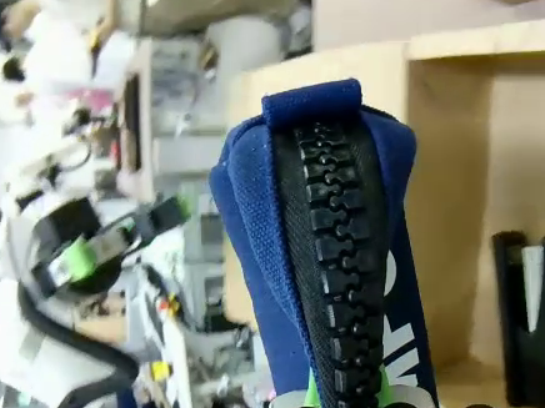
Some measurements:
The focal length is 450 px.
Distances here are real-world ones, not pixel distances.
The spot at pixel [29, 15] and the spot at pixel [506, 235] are 2.168 m apart.
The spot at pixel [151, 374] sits 2.041 m from the camera.
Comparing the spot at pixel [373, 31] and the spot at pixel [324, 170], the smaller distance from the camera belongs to the spot at pixel [324, 170].
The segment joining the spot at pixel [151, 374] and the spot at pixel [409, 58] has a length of 2.101 m.
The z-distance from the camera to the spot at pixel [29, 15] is 1.774 m.
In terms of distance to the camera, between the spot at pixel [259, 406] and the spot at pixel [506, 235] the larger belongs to the spot at pixel [259, 406].
